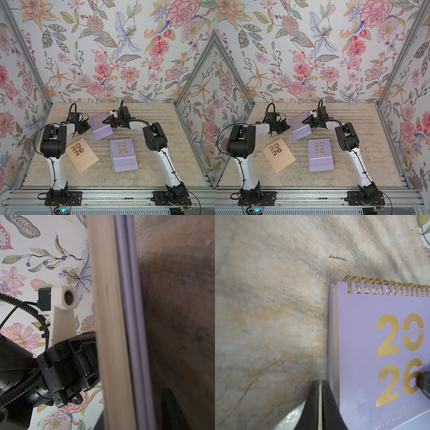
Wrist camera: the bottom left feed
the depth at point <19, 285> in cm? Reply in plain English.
Relative to the camera, point <19, 285> sits at a depth of 55.3 centimetres.
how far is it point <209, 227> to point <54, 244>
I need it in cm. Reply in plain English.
The estimated distance from point <54, 244> to point <209, 227> is 53.9 centimetres.
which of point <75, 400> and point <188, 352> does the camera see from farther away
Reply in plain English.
Of point <75, 400> and point <188, 352>, the camera is farther from point <75, 400>.
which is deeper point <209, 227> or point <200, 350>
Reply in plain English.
As for point <209, 227> and point <200, 350>, the farther away is point <200, 350>.
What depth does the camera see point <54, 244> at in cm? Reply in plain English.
In camera coordinates, point <54, 244> has a depth of 52.5 centimetres.
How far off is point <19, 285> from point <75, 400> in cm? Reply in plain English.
Point <75, 400> and point <19, 285> are 44.6 centimetres apart.
